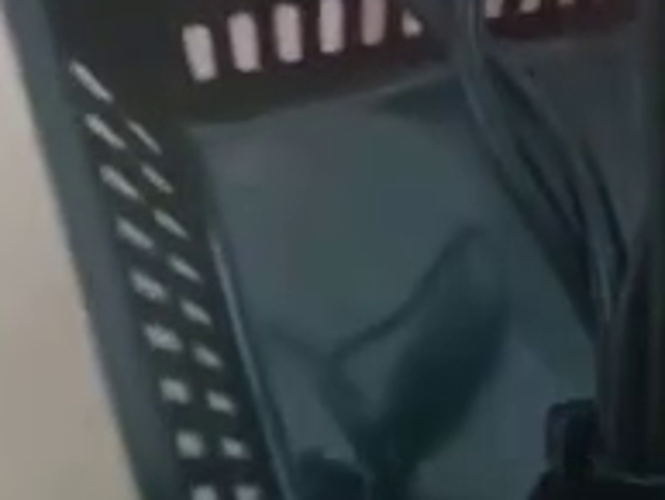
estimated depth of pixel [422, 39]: 7.2in
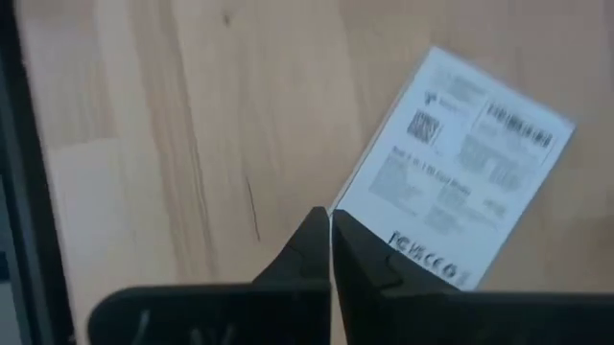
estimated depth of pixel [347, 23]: 6.6in
